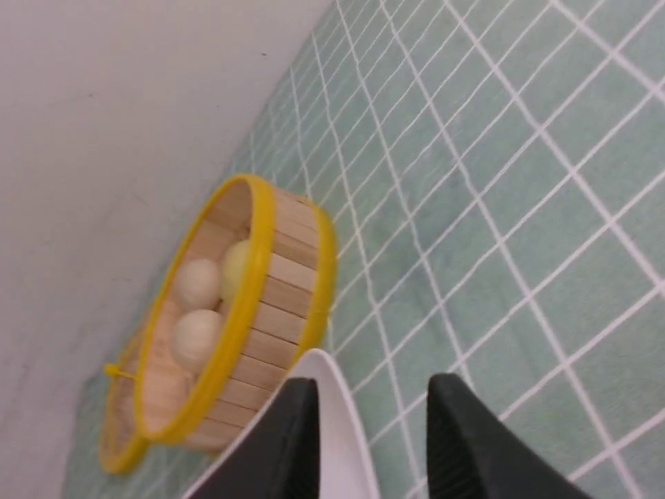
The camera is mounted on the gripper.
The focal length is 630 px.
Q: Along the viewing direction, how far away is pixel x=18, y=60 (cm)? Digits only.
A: 62.0
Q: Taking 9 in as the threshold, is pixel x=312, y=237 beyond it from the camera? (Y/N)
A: Y
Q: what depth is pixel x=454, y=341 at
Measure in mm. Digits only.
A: 318
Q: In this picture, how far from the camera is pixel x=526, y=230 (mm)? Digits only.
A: 305
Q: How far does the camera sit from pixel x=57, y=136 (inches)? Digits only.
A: 26.2
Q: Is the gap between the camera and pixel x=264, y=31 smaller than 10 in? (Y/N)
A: N
